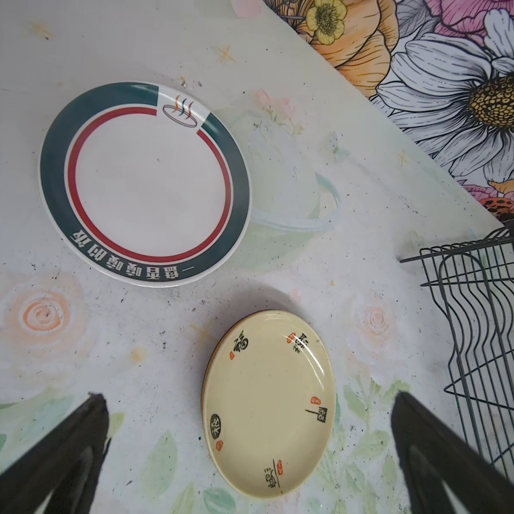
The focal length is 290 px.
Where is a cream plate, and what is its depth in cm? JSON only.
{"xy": [269, 391], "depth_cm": 29.0}
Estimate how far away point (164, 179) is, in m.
0.275
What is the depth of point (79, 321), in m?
0.248
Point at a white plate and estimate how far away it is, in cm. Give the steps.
Location: (146, 184)
Endpoints: (59, 231), (231, 135)
Apparent size = √((231 - 59)² + (231 - 135)²) = 197 px
Real size ≈ 17.8 cm
Distance = focal length · real size / apparent size = 290 · 17.8 / 197 = 26.2 cm
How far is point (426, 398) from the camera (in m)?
0.410
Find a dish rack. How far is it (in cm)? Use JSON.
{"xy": [512, 373], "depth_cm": 51.2}
